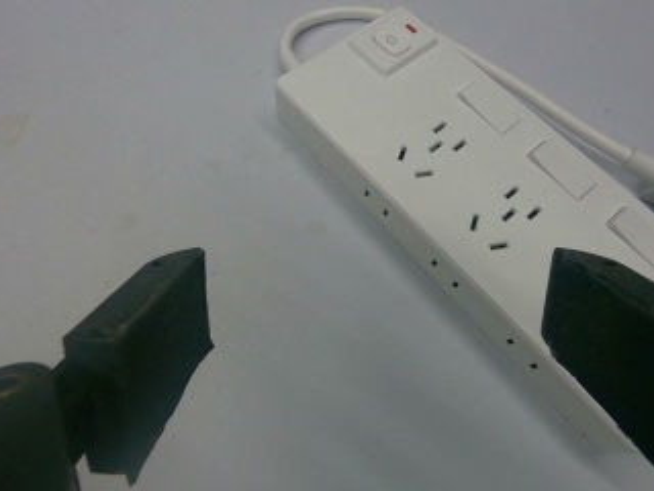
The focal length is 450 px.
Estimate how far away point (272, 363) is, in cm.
18.4
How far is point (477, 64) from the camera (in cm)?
23.2
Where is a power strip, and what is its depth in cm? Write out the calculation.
Position in the image: (469, 179)
Opposite edges: (438, 281), (569, 144)
Size in the image = sqrt((569 - 438)**2 + (281 - 144)**2) = 190 px
True size ~ 8.7 cm
Depth = focal length * true size / size in the image = 450 * 8.7 / 190 = 20.6 cm
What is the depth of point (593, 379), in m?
0.084
